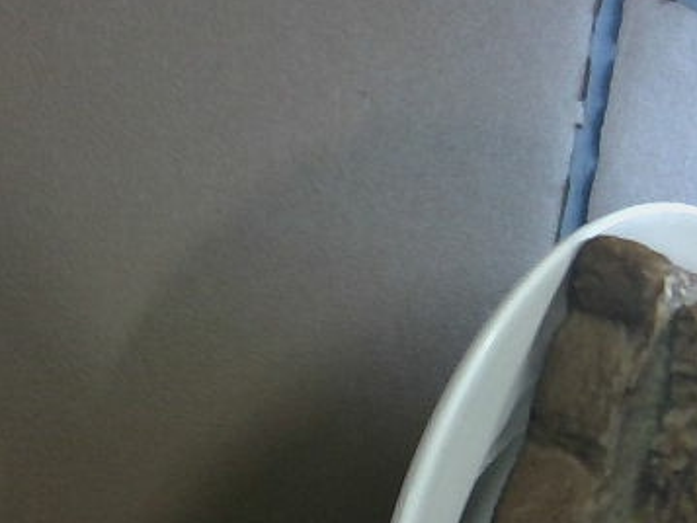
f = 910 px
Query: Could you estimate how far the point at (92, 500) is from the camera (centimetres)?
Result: Estimated at 15.8 cm.
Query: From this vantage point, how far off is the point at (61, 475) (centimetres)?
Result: Estimated at 15.4 cm.
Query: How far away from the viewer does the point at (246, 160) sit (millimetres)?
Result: The point at (246, 160) sits about 173 mm away.
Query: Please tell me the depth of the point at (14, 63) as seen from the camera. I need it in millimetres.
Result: The camera is 148 mm from the point at (14, 63).
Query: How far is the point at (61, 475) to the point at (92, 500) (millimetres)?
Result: About 8 mm, straight-line.
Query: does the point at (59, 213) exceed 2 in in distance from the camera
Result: yes
